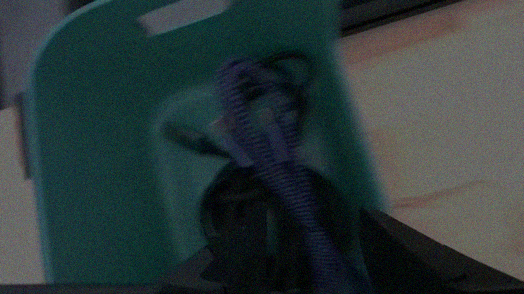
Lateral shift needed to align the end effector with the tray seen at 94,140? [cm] 11 centimeters to the left
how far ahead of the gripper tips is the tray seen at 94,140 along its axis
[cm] approx. 6 centimeters
